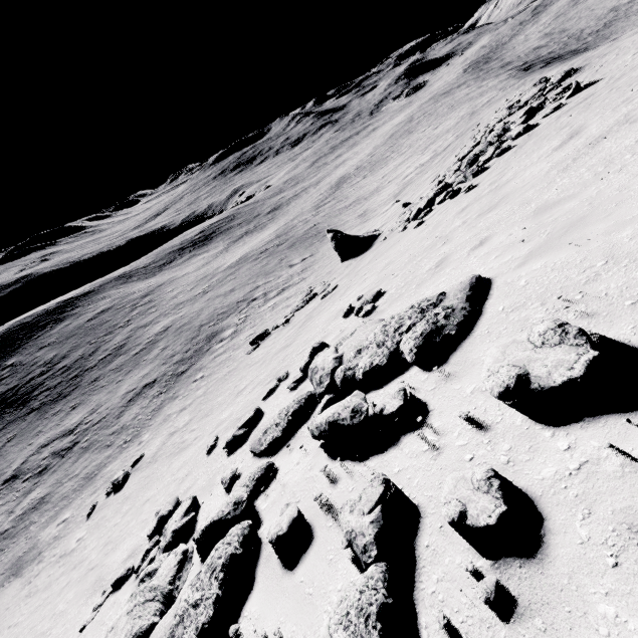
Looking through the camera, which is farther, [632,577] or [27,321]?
[27,321]

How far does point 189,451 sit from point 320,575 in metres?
9.86

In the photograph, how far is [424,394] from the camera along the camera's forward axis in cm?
428

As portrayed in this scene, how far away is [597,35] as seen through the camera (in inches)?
1877

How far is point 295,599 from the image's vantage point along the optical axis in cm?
320

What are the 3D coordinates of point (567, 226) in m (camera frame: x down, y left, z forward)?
(-1.48, -3.96, 5.13)

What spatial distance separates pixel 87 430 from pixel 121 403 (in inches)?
106

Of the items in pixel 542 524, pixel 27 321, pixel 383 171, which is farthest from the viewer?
pixel 27 321

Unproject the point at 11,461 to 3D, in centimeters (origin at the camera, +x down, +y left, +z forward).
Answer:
(1064, 2297, 2397)

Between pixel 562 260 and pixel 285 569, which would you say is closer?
pixel 285 569

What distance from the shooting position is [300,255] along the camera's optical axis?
28.3 metres

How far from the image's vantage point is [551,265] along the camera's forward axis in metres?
4.54

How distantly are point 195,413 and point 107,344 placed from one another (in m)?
25.0

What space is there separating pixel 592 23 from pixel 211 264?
81470 mm

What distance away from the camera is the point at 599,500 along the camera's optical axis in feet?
6.65

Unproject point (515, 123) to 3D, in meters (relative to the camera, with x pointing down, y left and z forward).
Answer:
(-9.79, -9.82, 16.05)

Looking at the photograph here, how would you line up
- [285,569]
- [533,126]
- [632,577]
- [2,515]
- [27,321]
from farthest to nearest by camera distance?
[27,321]
[2,515]
[533,126]
[285,569]
[632,577]

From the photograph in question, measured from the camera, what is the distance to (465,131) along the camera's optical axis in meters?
30.4

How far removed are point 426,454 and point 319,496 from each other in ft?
4.83

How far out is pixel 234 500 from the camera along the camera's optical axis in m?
5.12

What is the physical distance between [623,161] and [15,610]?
20.9 m

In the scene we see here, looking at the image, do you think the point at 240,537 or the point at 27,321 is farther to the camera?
the point at 27,321

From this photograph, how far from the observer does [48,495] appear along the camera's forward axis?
18.2 metres
